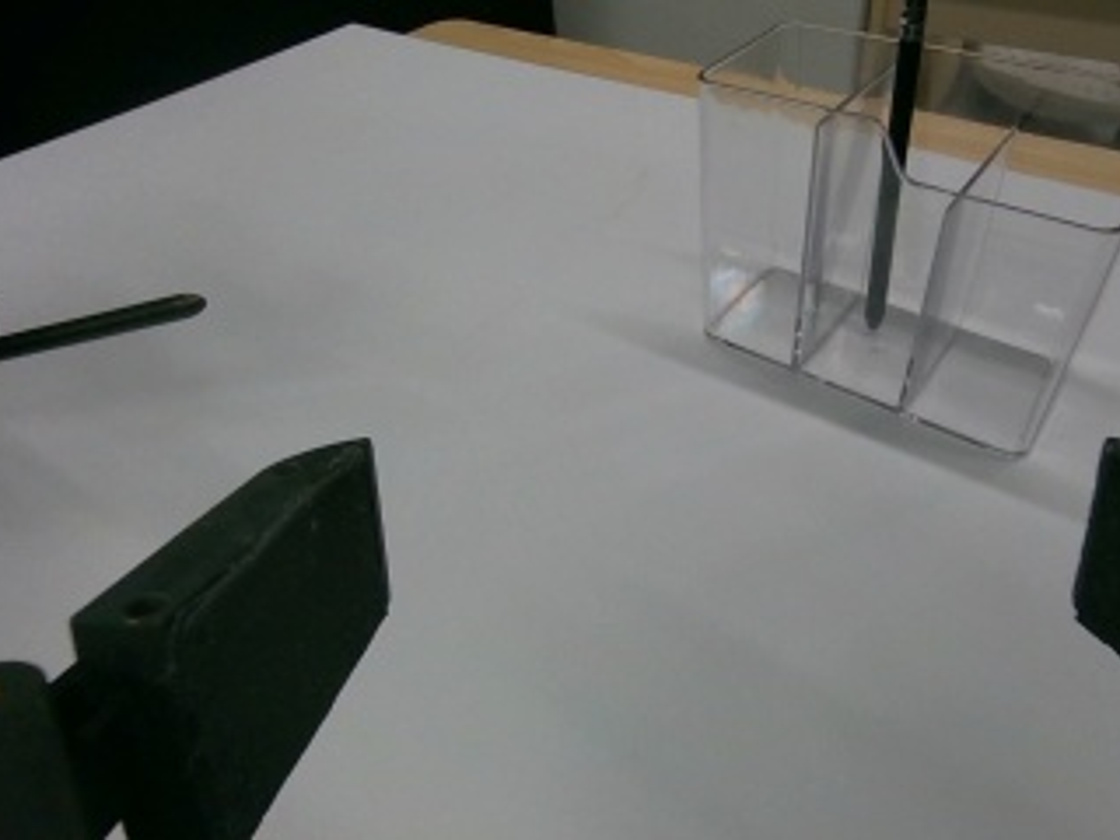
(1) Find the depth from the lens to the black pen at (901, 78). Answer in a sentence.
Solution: I'd say 243 millimeters.
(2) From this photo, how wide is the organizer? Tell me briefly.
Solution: Best guess: 126 millimeters.
